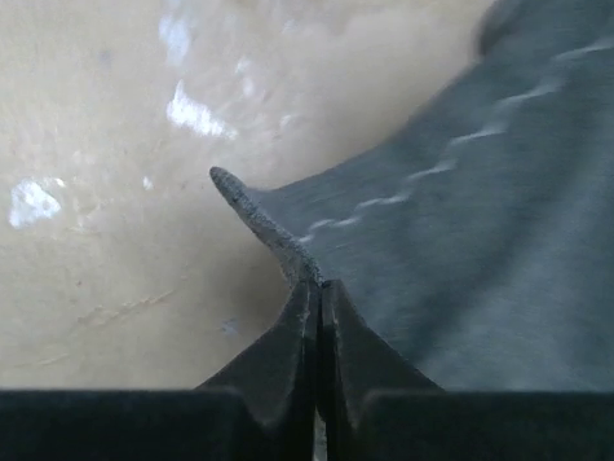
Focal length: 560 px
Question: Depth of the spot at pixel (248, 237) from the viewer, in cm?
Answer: The spot at pixel (248, 237) sits about 22.8 cm away.

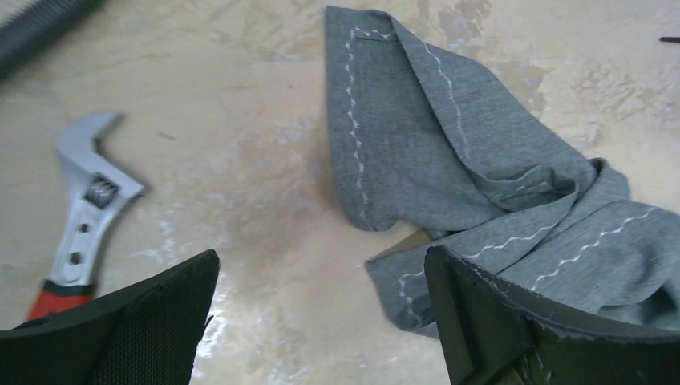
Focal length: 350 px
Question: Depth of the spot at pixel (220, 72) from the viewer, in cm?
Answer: The spot at pixel (220, 72) sits about 27.6 cm away.

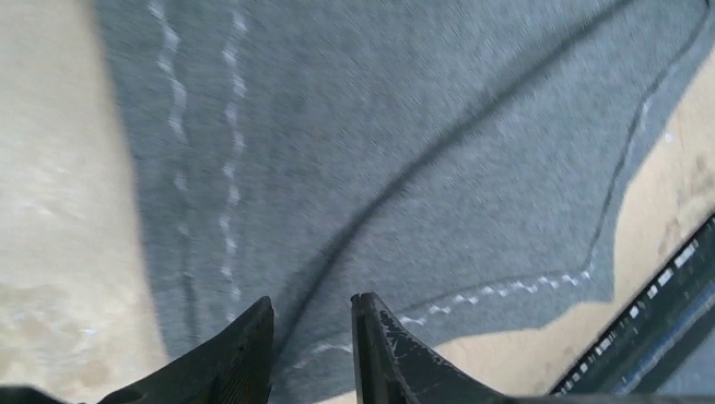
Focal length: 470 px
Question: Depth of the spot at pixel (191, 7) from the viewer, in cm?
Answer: The spot at pixel (191, 7) sits about 17.1 cm away.

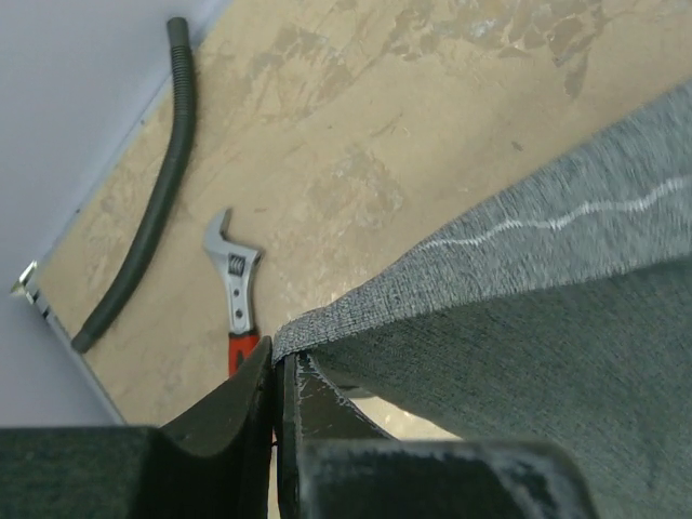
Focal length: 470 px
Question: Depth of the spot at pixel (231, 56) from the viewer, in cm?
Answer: The spot at pixel (231, 56) sits about 48.2 cm away.

